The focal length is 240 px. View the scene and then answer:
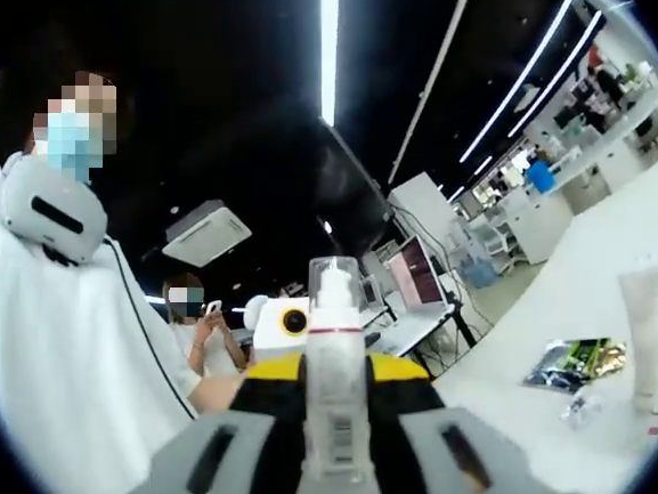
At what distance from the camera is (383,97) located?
2.39 m

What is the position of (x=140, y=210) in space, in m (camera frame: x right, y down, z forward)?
(-2.005, -0.390, 1.942)

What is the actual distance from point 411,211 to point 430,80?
265.4 centimetres

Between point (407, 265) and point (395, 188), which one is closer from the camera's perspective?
point (407, 265)

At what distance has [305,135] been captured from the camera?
234.9cm

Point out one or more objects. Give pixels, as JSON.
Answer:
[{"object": "sachet", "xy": [575, 363]}, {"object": "tube", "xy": [643, 331]}, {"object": "table", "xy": [592, 262]}]

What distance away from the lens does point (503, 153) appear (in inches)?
169.55

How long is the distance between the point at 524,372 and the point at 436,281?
37.2 centimetres

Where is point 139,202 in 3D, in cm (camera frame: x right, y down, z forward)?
(-194.3, -45.7, 185.2)

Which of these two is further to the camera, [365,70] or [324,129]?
[365,70]

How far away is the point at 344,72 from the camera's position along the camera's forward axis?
6.124ft

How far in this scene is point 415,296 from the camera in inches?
31.55

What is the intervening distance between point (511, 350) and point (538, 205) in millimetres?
2451

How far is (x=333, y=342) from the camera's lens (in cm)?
10.4

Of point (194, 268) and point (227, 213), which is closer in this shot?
point (227, 213)

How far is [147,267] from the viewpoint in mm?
2701

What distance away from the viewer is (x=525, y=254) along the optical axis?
244.2 cm

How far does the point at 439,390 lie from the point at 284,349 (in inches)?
18.96
